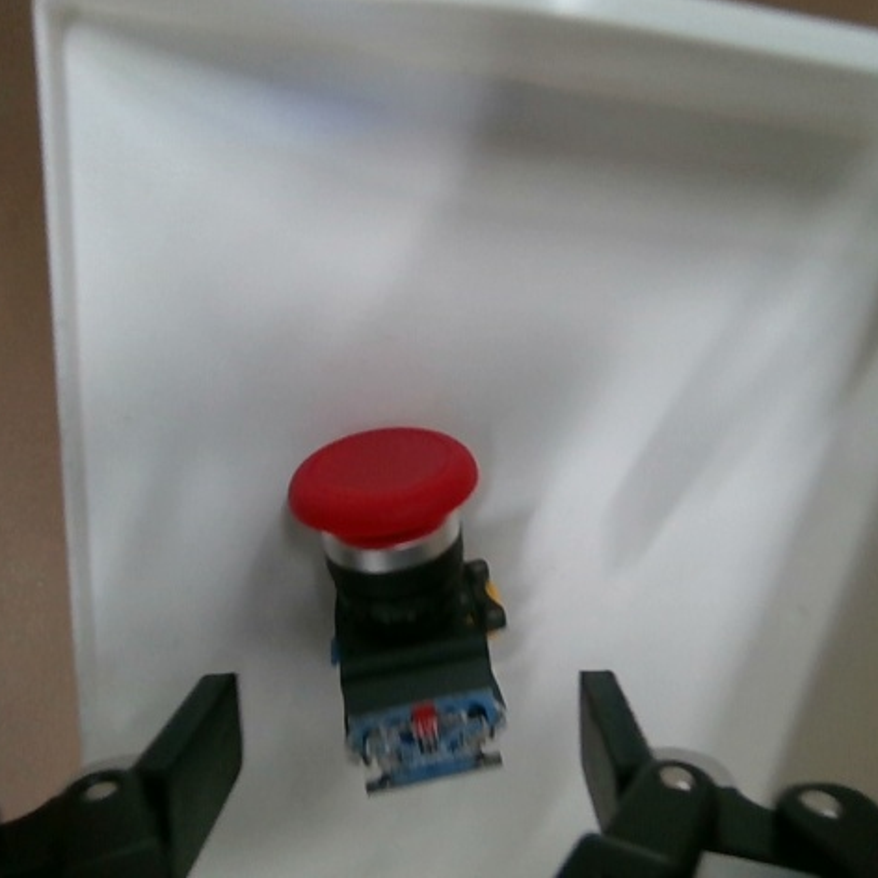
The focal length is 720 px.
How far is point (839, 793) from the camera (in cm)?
10.2
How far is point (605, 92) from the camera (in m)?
0.140
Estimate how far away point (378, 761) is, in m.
0.156
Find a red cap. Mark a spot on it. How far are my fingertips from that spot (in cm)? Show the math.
Where the fingertips would meet: at (408, 696), depth ≈ 16.4 cm
Red cap: at (380, 488), depth ≈ 14.9 cm
Ahead = object depth - fingertip depth = 14.9 - 16.4 = -1.5 cm
Right of the fingertips ≈ -0.5 cm
Down from the fingertips ≈ -4.9 cm
Distance = √(ahead² + right² + down²) = √((-1.5)² + (-0.5)² + (-4.9)²) = 5.1 cm
